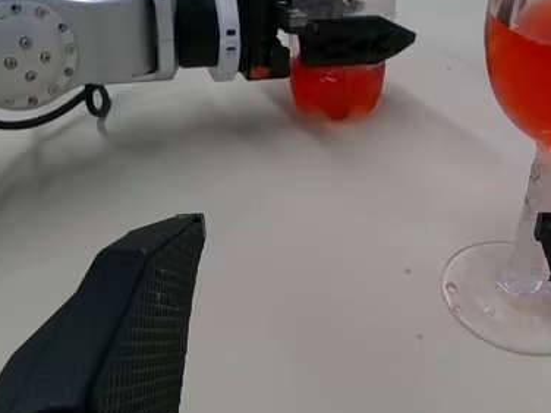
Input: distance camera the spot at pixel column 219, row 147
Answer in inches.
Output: 14.6 inches
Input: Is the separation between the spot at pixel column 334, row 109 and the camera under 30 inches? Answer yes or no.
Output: yes
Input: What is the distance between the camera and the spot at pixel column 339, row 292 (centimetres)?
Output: 27.3 centimetres
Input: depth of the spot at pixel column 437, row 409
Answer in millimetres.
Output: 223 millimetres
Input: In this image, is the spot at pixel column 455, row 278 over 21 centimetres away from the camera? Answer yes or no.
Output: yes
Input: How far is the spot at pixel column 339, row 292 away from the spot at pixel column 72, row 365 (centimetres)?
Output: 21.8 centimetres
